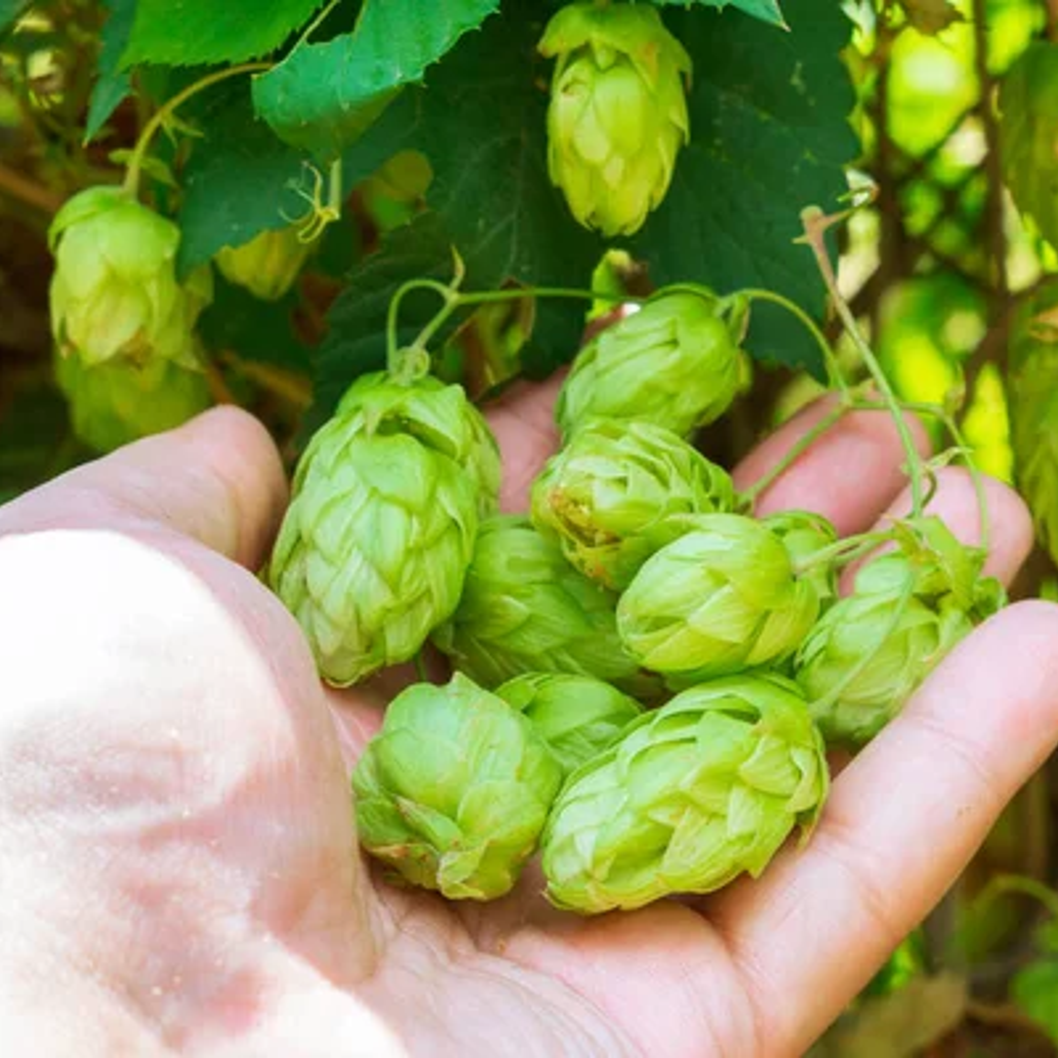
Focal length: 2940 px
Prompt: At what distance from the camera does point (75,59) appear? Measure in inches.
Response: That's 17.3 in.

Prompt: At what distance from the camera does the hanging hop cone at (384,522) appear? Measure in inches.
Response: That's 14.3 in.

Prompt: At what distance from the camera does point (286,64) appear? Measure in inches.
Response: That's 13.6 in.

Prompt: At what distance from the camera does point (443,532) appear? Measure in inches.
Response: That's 14.6 in.

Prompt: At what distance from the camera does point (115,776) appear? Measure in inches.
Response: That's 12.9 in.

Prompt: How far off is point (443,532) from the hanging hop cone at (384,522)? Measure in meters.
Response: I get 0.009 m.

